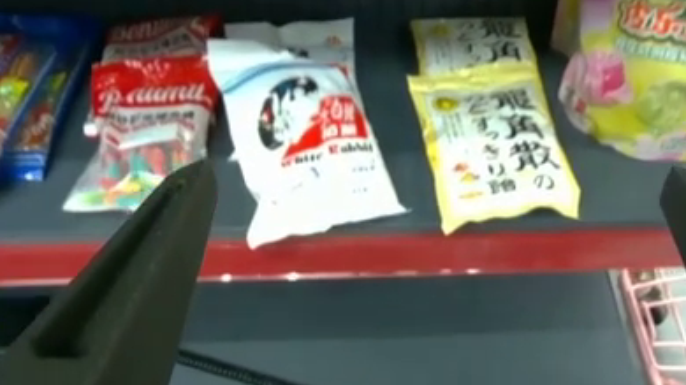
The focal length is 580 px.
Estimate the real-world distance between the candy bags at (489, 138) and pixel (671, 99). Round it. That's roughly 15 centimetres.
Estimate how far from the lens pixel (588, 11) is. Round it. I'd say 48 centimetres.
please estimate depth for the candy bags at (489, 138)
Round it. The depth is 50 centimetres.
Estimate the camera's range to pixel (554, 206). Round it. Roughly 46 centimetres from the viewpoint.
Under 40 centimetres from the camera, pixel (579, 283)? No.
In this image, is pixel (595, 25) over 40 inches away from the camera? No.
